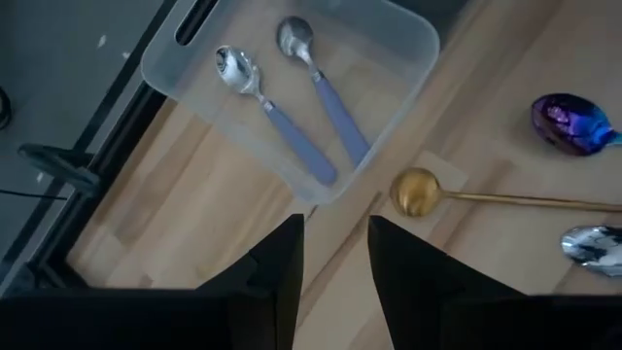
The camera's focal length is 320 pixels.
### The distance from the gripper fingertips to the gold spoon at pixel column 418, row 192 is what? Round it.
17 centimetres

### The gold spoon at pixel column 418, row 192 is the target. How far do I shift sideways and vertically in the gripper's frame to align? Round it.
right by 8 centimetres, down by 4 centimetres

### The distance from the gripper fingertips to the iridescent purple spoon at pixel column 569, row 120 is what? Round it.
21 centimetres

